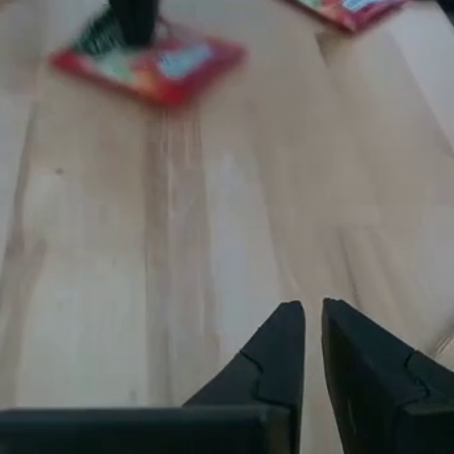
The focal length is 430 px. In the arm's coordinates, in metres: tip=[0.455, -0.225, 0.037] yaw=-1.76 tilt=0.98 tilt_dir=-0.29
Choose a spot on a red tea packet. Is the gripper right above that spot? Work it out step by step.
Red tea packet: at (164, 72)
Going straight down, the gripper lands at: (285, 357)
Gap right in the image ≈ -0.058 m
Gap up in the image ≈ 0.136 m
Image right, in the arm's axes = (cos(yaw), sin(yaw)) = (cos(-1.76), sin(-1.76)) = (-0.188, -0.982)
Image up, in the arm's axes = (-sin(yaw), cos(yaw)) = (0.982, -0.188)
Move = gap right × image right + gap up × image up = -0.058 × (-0.188, -0.982) + 0.136 × (0.982, -0.188) = (0.144, 0.031) m
Goal = tip + move = (0.455, -0.225) + (0.144, 0.031) = (0.599, -0.194) m
Length of the move = √(0.144² + 0.031²) = 0.147 m
Lined up (within 0.02 m)? 0.147 ≥ 0.02, so no
